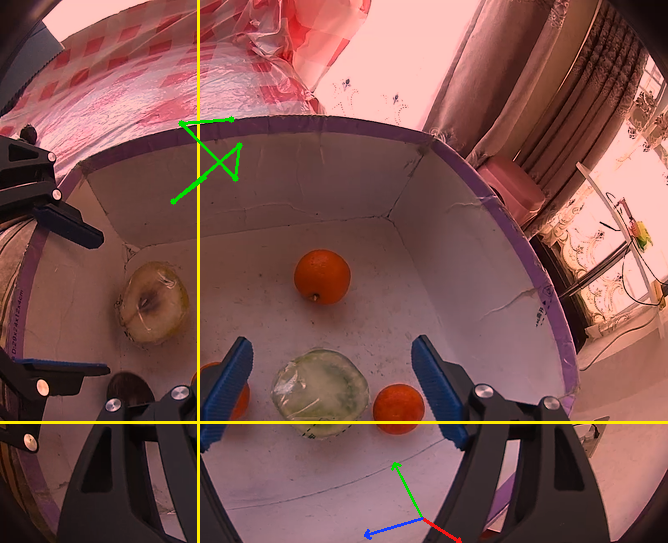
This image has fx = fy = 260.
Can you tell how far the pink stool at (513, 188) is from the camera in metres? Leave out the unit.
0.73
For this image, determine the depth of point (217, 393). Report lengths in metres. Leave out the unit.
0.07
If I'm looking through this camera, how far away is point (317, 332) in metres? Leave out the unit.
0.20
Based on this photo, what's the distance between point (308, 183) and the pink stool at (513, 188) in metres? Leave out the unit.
0.89
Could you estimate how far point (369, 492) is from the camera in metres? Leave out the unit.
0.14
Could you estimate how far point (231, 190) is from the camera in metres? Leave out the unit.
0.19
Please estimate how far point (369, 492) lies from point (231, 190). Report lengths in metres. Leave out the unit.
0.27
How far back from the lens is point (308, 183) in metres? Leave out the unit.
0.21
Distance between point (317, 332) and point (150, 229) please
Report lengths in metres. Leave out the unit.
0.18
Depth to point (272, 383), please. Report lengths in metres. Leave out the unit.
0.18
